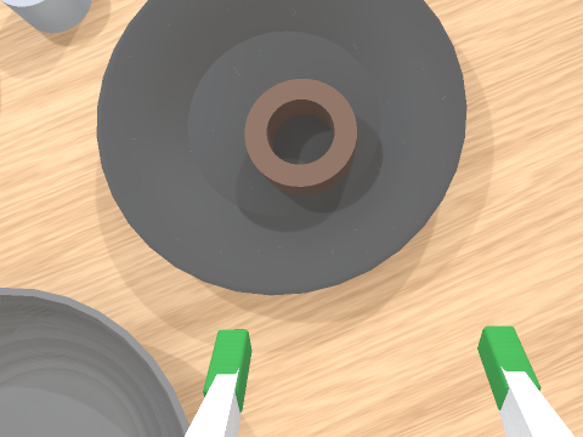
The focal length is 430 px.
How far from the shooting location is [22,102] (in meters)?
0.250

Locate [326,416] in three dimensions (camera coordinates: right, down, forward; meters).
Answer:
(0.017, 0.094, 0.204)

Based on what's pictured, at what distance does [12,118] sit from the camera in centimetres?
24.9

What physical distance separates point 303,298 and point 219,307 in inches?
1.65

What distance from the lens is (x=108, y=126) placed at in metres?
0.218

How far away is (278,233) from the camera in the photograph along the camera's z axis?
0.213 metres

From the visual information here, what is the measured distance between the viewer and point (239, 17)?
232mm

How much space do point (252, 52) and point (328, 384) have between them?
0.571 ft

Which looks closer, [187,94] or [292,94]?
[292,94]

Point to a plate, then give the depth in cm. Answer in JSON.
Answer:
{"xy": [205, 168], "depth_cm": 22.7}

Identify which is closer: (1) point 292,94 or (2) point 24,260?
(1) point 292,94

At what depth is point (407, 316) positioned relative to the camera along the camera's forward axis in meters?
0.207

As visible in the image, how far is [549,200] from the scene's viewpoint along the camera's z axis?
0.676 ft

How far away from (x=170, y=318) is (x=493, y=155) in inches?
7.15

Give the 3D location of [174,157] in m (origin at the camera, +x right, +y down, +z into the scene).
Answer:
(-0.059, -0.031, 0.226)

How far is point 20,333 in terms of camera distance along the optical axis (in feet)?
0.698

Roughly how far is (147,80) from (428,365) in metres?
0.198
